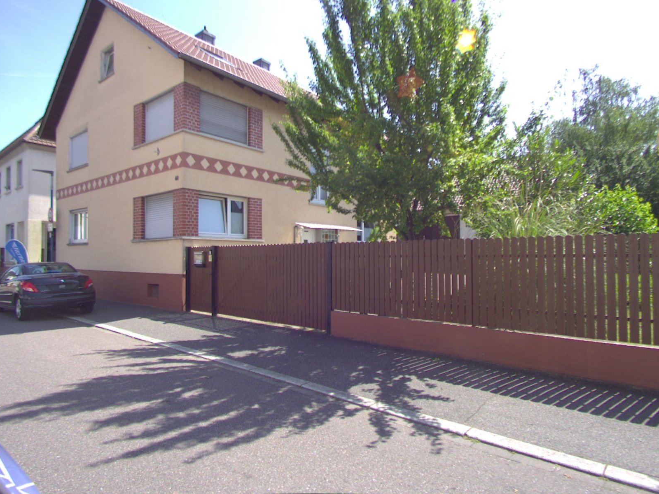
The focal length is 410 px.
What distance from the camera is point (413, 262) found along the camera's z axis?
296 inches

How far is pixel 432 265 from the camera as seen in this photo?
20.4 feet

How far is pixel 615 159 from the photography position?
1971 centimetres

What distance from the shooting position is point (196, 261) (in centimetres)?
1015

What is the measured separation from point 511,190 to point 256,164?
27.4 ft

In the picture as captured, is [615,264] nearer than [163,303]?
Yes

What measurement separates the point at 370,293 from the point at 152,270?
7.51m

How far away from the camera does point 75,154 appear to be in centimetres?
1578

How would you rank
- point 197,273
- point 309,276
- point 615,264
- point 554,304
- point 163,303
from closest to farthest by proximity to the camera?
point 615,264 → point 554,304 → point 309,276 → point 197,273 → point 163,303

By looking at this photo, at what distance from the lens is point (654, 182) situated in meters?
18.0

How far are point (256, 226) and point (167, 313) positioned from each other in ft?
12.1

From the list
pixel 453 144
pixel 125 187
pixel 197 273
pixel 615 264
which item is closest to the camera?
pixel 615 264

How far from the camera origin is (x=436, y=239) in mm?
6125

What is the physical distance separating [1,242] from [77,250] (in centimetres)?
1230

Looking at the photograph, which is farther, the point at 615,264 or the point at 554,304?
the point at 554,304

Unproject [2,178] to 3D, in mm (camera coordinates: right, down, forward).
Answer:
(-19049, -3866, 23375)

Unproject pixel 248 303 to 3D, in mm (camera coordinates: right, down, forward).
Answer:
(-1801, 1207, 9050)

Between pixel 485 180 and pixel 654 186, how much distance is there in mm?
16606

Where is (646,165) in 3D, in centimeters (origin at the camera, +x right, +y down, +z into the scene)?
(1369, -343, 1818)

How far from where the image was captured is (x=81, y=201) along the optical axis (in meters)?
15.0

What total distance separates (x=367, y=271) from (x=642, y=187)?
17301mm

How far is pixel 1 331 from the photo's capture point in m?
8.45

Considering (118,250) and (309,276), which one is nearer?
(309,276)
